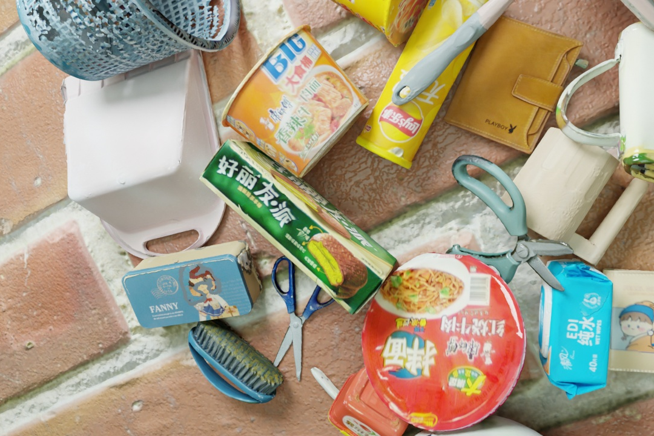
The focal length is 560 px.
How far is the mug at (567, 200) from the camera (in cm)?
59.5
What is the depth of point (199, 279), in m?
0.707
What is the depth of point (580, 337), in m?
0.571
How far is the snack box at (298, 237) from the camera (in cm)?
66.4
